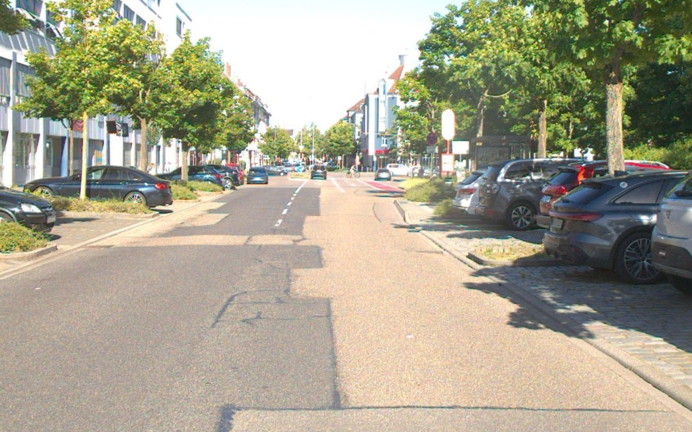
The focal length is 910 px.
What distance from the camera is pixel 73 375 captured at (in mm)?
6662

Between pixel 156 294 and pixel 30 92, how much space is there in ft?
139

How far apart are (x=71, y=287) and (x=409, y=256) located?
6.18 m

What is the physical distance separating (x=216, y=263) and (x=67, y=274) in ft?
7.16

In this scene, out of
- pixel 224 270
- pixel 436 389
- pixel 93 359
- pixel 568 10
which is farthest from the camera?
pixel 568 10

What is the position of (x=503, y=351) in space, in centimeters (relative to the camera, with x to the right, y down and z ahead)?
(132, 108, 774)

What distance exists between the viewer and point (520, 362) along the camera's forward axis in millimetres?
7386

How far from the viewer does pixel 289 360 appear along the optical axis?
23.9ft

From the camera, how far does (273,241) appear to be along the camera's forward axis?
1776cm

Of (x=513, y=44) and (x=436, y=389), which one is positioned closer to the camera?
(x=436, y=389)

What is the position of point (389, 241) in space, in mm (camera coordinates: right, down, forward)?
(866, 494, 18445)

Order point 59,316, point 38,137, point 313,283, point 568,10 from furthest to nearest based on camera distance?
point 38,137, point 568,10, point 313,283, point 59,316

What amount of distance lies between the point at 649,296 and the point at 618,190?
201cm

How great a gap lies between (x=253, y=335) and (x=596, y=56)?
884 centimetres

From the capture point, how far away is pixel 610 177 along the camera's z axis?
12.4 metres

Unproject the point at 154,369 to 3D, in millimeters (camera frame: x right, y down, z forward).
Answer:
(-1417, 1081, 6808)

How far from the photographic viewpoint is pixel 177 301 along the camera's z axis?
10.1 m

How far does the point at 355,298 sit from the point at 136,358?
3.72 m

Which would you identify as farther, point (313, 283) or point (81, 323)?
point (313, 283)

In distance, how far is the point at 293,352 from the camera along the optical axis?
7.55m

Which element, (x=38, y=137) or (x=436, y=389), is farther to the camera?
(x=38, y=137)

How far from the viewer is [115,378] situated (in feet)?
21.5

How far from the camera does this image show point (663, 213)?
10689mm
